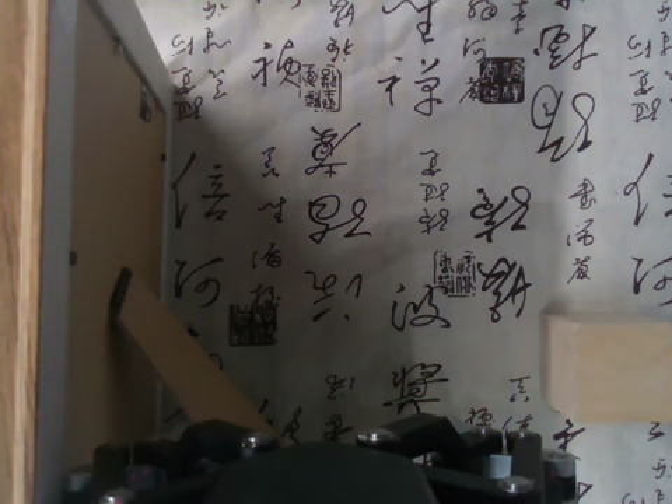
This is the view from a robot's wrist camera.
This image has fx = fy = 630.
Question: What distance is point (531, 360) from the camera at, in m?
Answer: Maybe 0.427 meters.

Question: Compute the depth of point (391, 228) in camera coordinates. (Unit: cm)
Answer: Roughly 42.3 centimeters from the viewpoint.

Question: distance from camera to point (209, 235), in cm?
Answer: Looks like 42.0 centimeters.

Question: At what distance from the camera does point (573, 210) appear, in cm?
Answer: Depth: 42.7 centimeters.

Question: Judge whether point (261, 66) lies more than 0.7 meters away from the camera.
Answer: no

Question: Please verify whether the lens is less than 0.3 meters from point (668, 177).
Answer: no

